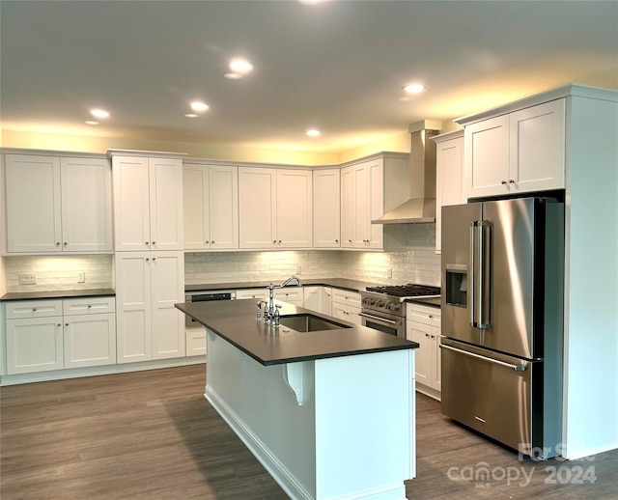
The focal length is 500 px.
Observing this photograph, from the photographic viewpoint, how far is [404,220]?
5.20 m

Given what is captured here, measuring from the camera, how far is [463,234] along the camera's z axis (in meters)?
3.76

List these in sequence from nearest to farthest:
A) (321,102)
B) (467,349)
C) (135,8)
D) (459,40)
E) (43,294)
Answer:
(135,8)
(459,40)
(467,349)
(321,102)
(43,294)

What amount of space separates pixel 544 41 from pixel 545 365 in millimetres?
2077

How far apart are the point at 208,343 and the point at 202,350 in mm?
1382

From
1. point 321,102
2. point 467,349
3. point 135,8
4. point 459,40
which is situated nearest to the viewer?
point 135,8

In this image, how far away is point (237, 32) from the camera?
294cm

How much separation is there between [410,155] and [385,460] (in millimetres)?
3600

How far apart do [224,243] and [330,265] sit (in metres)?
1.77

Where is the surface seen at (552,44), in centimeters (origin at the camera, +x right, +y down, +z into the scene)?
(156, -132, 318)

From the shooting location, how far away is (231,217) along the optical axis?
254 inches

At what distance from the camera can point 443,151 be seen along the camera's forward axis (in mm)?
4805

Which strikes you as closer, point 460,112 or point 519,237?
point 519,237

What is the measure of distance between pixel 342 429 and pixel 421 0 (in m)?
2.31

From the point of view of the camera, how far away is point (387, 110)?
4.85 metres

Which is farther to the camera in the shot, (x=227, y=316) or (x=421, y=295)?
(x=421, y=295)

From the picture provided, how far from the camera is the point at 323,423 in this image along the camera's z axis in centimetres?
265

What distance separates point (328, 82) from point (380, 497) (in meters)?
2.97

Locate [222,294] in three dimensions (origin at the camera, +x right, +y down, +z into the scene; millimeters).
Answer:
(-1068, 555, 6117)

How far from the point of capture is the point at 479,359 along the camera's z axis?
12.0 feet

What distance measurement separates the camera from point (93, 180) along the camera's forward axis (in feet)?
18.7

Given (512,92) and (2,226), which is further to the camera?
(2,226)

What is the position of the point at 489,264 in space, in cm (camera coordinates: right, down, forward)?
(128, 11, 353)
